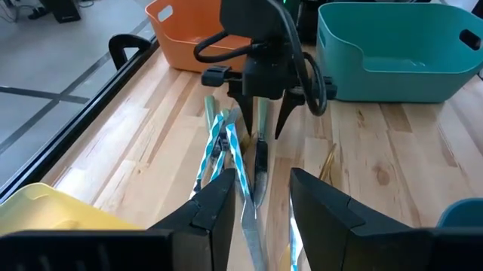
How deep is the knife at (262, 146) relative to the fingertips, in the gripper's pointing direction (cm)? A rough figure will do.
=> Along the gripper's pointing direction, the knife at (262, 146) lies ahead of the fingertips by 26 cm.
